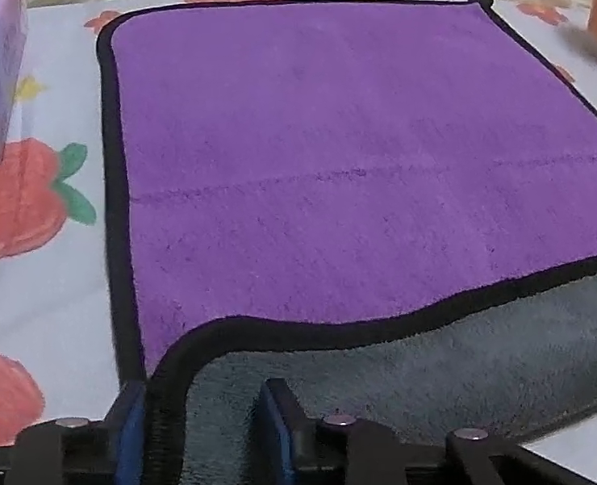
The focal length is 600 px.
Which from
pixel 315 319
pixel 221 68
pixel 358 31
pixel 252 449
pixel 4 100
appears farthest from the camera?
pixel 358 31

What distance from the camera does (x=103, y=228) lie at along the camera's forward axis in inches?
9.00

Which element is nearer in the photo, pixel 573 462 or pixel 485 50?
pixel 573 462

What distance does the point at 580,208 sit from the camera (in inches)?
10.67

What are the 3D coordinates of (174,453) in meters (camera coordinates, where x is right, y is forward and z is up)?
(-0.029, 0.137, -0.051)

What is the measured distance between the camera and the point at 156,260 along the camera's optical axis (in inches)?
8.48

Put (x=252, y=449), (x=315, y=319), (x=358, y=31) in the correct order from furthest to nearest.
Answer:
(x=358, y=31) > (x=315, y=319) > (x=252, y=449)

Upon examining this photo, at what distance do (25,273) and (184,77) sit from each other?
0.492 feet

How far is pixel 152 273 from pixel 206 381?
0.237ft

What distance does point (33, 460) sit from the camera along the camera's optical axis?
3.19 inches

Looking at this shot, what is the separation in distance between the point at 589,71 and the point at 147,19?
32.0 cm

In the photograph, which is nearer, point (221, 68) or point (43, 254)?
point (43, 254)

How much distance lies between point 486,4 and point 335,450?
43.7 centimetres

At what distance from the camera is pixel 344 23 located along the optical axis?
1.256ft

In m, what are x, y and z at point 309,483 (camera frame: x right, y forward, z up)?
(0.003, 0.097, -0.041)

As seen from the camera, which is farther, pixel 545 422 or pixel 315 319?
pixel 315 319

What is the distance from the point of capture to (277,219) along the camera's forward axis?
0.239 meters

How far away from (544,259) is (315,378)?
0.435ft

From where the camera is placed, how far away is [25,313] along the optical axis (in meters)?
0.195

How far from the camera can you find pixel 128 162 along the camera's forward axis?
0.254 metres

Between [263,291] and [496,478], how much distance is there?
0.137 meters

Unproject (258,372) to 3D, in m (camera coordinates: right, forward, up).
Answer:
(-0.010, 0.157, -0.034)

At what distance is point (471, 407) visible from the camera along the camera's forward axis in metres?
0.169
